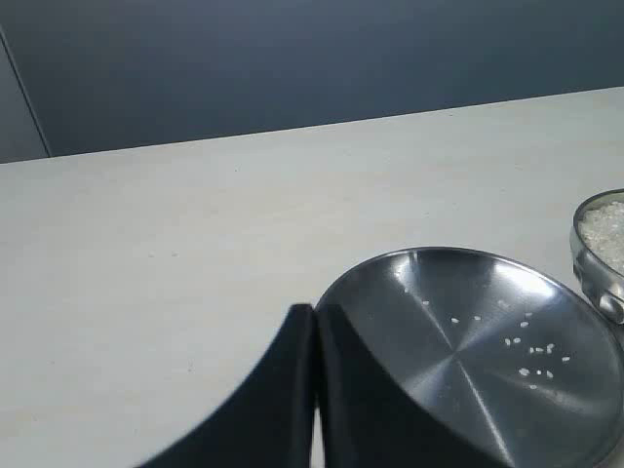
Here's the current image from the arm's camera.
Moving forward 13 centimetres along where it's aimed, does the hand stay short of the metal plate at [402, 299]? yes
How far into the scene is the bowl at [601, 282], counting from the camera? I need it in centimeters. 31.2
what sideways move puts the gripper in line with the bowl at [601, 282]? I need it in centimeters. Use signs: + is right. +18.5
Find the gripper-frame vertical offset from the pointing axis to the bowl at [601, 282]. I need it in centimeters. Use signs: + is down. +8.0
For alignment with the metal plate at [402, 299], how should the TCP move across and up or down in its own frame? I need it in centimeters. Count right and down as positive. [+7.0, +12.3]
